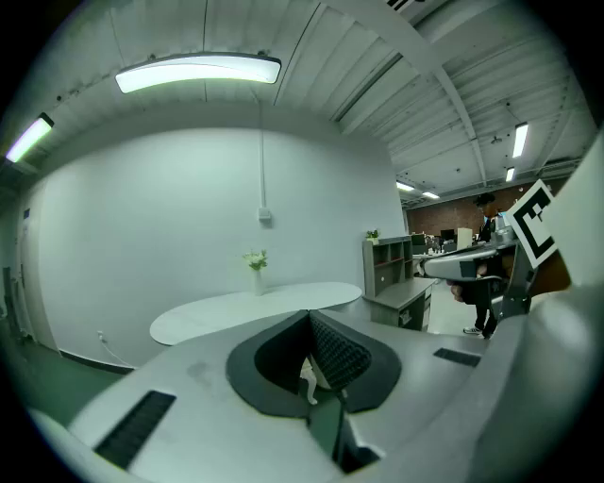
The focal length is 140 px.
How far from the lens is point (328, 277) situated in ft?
4.109

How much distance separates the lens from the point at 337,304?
649 millimetres

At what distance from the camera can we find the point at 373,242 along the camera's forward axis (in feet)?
4.403

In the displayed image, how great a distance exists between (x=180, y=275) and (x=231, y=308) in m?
0.497

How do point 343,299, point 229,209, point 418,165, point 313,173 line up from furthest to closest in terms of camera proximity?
point 418,165 → point 313,173 → point 229,209 → point 343,299

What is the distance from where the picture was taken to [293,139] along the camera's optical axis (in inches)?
46.19

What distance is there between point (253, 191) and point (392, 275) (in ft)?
6.044

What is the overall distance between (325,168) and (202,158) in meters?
1.076

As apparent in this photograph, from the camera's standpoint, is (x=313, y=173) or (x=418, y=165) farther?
(x=418, y=165)

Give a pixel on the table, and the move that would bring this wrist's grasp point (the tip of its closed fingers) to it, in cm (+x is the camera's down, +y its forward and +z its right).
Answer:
(226, 310), offset (30.5, 52.8, -41.4)

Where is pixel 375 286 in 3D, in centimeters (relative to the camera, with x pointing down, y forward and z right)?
(46.4, 134.9, 72.6)

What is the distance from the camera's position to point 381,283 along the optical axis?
1542mm

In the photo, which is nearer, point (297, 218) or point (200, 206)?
point (200, 206)

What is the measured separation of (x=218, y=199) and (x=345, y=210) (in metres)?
1.127

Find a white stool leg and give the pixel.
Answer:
[310,382]

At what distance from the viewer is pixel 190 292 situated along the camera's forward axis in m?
0.810

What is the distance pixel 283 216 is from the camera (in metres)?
1.112

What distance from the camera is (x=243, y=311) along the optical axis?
63.3cm

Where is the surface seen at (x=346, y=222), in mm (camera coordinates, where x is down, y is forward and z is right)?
(-192, 1365, 414)
